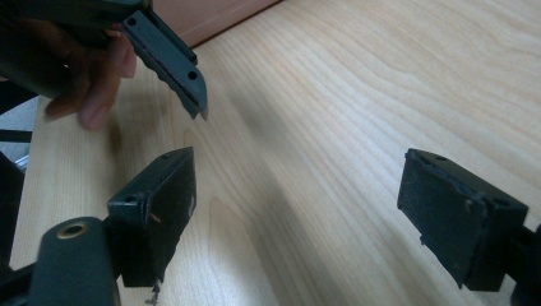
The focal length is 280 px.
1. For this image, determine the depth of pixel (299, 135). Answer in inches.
~6.0 inches
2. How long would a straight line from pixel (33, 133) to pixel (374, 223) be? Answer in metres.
~0.263 metres
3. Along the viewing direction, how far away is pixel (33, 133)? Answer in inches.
~8.8 inches
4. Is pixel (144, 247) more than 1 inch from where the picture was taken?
yes
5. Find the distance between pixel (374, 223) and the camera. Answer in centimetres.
~11.7 centimetres
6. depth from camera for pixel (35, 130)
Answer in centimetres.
~22.4 centimetres
